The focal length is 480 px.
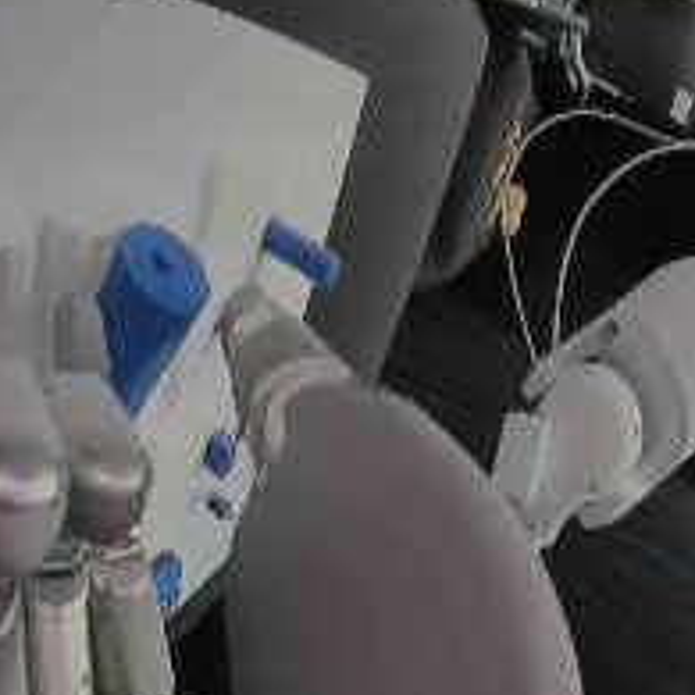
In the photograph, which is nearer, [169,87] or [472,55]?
[169,87]

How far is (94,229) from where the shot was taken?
15.3 centimetres

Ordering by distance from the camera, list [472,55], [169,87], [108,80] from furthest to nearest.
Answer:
[472,55]
[169,87]
[108,80]

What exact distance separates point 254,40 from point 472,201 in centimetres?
134.6

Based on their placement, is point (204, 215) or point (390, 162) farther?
point (390, 162)

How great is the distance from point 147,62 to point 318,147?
151 mm

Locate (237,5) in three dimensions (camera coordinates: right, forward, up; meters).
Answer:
(-0.038, 0.185, 0.117)

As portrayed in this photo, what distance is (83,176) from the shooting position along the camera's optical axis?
0.14m

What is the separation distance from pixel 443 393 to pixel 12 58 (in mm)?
2019

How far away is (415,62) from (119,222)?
0.32 m

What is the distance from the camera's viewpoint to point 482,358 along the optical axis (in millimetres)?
2544

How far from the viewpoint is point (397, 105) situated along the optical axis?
1.309ft

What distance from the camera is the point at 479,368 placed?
2426 mm

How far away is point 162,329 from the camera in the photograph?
155 mm

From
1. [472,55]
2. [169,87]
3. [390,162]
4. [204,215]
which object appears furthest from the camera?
[472,55]

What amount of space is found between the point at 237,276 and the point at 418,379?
71.39 inches

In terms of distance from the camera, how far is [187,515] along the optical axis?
1.059 feet

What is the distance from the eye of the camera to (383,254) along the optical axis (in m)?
0.54

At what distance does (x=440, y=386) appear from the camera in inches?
81.87

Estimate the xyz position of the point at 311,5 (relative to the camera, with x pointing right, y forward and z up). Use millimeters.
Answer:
(-9, 235, 143)

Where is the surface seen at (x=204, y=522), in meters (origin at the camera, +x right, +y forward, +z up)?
(-0.111, 0.364, -0.113)

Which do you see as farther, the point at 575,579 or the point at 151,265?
the point at 575,579

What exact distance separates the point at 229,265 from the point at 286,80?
3.21 inches
